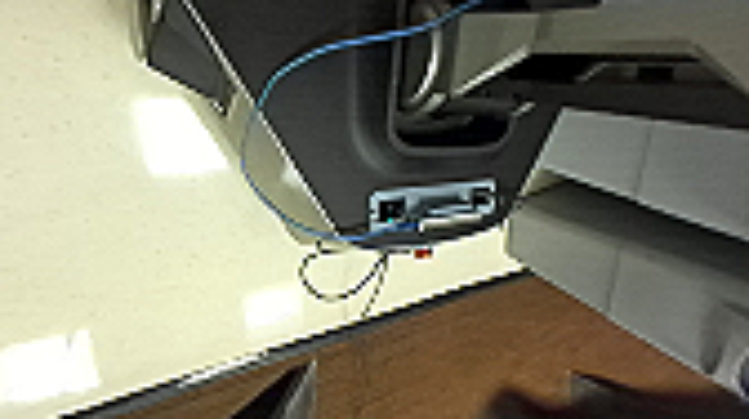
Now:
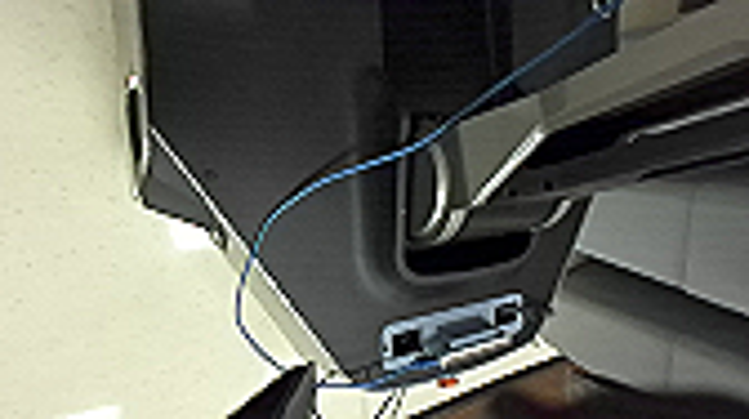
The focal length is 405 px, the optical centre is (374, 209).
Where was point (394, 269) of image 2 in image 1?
[385, 138]
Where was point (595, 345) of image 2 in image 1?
[553, 256]
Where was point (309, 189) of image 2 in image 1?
[310, 55]
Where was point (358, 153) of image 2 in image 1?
[357, 26]
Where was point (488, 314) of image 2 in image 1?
[464, 194]
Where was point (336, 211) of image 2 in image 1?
[335, 77]
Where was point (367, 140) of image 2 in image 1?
[367, 9]
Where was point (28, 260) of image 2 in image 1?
[24, 130]
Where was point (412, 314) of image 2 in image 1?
[398, 184]
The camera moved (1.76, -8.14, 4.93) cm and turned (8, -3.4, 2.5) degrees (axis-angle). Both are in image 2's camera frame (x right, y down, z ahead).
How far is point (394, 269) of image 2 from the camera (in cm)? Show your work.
Match in image 1: (385, 138)
Lens distortion: small
Corrected for the turn = (385, 138) rotated by (-8, 3.4, -2.5) degrees = (407, 194)
Disparity in y = 194 - 269 = -75 px
Pixels from centre = 194 - 209 = -15 px
Depth = (focal length × move down - pixels from centre × move ahead) / disparity = (405 × (-8.14) - (-15) × 4.93) / (-75) = (-3296.7 - (-73.95)) / (-75) = -3222.75 / (-75) = 43.0 cm
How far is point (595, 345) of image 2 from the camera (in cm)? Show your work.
Match in image 1: (553, 256)
Lens distortion: small
Corrected for the turn = (553, 256) rotated by (-8, 3.4, -2.5) degrees = (591, 308)
Disparity in y = 308 - 345 = -37 px
Pixels from centre = 308 - 209 = 99 px
Depth = (focal length × move down - pixels from centre × move ahead) / disparity = (405 × (-8.14) - 99 × 4.93) / (-37) = (-3296.7 - 488.07) / (-37) = -3784.77 / (-37) = 102.3 cm
